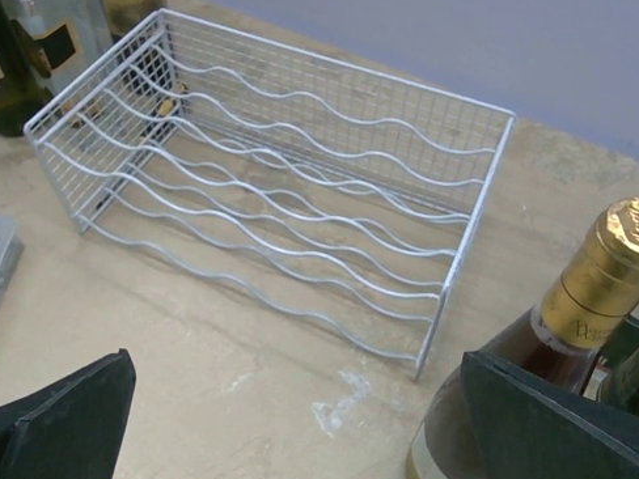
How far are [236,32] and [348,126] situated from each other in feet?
0.651

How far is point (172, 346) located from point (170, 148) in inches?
10.10

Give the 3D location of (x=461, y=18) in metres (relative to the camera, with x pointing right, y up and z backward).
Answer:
(0.170, 0.265, -0.677)

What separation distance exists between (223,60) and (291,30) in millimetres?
119

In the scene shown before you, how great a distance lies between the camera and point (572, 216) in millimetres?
619

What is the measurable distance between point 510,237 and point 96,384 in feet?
1.773

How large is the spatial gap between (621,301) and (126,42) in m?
0.502

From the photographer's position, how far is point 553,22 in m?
0.624

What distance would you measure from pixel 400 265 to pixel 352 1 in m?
0.379

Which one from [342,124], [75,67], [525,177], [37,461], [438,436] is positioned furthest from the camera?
[342,124]

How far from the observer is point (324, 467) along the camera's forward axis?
0.455 meters

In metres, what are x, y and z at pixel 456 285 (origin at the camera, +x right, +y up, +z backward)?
(0.133, -0.045, -0.561)

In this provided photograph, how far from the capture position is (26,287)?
1.792 ft

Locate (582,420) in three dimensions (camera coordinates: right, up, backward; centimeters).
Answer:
(4.1, -2.8, -9.1)

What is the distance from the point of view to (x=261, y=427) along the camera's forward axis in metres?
0.473

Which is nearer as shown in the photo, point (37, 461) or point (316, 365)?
point (37, 461)

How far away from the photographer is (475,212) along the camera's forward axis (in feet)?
1.389

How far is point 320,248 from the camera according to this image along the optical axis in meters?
0.582

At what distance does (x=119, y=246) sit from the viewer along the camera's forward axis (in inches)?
22.75

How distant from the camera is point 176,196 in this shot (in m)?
0.619

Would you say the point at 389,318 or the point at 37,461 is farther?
the point at 389,318

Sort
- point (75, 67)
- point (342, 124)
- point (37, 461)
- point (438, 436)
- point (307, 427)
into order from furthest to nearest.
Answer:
point (342, 124)
point (75, 67)
point (307, 427)
point (438, 436)
point (37, 461)
